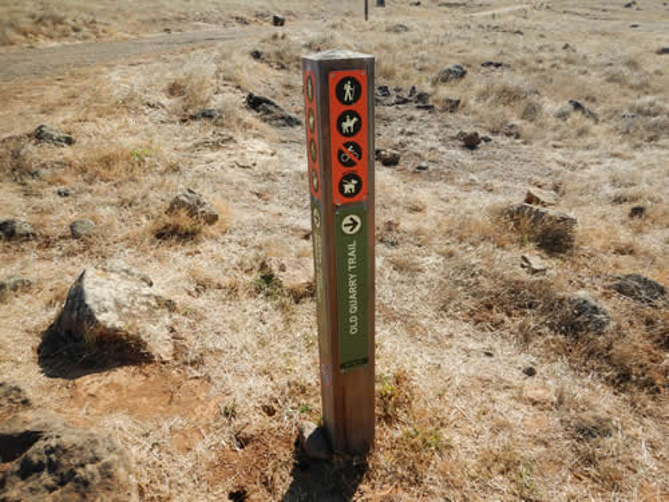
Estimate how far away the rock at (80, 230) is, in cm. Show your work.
Edge pixels: (69, 228), (95, 228)
True size ≈ 29.2 cm
Apparent size = 95 - 69 = 26 px
Focal length ≈ 440 px
Distance = focal length · true size / apparent size = 440 · 29.2 / 26 = 494.2 cm
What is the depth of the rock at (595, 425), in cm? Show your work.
Edge pixels: (571, 426), (613, 426)
True size ≈ 28.8 cm
Apparent size = 613 - 571 = 42 px
Distance = focal length · true size / apparent size = 440 · 28.8 / 42 = 301.7 cm
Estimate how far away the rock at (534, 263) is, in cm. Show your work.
Edge pixels: (520, 262), (548, 268)
True size ≈ 30.6 cm
Apparent size = √((548 - 520)² + (268 - 262)²) = 29 px
Distance = focal length · true size / apparent size = 440 · 30.6 / 29 = 464.3 cm
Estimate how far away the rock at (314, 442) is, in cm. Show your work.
Edge pixels: (308, 421), (318, 459)
True size ≈ 24.3 cm
Apparent size = √((318 - 308)² + (459 - 421)²) = 39 px
Distance = focal length · true size / apparent size = 440 · 24.3 / 39 = 274.2 cm
